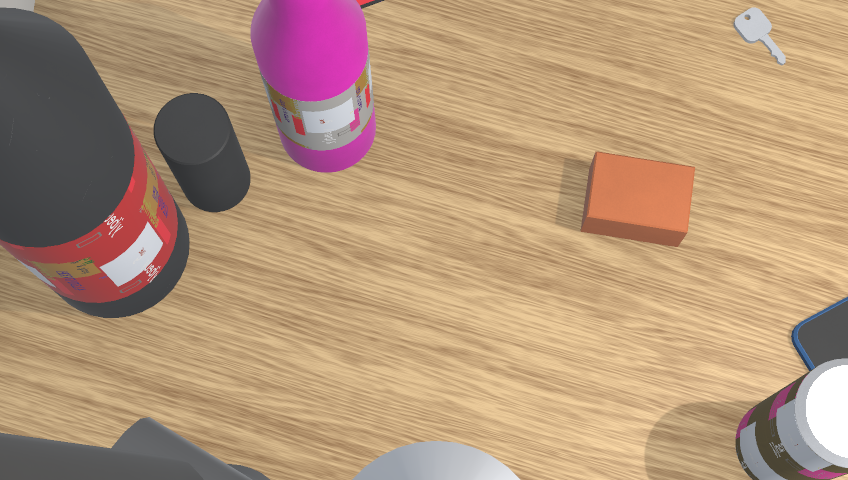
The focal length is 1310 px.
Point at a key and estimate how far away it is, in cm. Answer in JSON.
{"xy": [758, 31], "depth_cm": 82.0}
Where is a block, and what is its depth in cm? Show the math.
Location: (638, 199)
Edges: (586, 191), (690, 207)
Span in pixels = √((690 − 586)² + (207 − 191)²) = 105 px
Actual span ≈ 6.1 cm
Depth = focal length × actual span ÷ span in pixels = 1310 × 6.1 ÷ 105 = 76.1 cm
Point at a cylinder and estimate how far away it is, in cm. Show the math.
Location: (202, 151)
Edges: (170, 169), (236, 136)
Span in pixels = √((236 − 170)² + (169 − 136)²) = 74 px
Actual span ≈ 4.1 cm
Depth = focal length × actual span ÷ span in pixels = 1310 × 4.1 ÷ 74 = 72.6 cm
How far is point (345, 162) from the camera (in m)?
0.789
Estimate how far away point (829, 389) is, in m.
0.627
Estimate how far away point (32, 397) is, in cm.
76.1
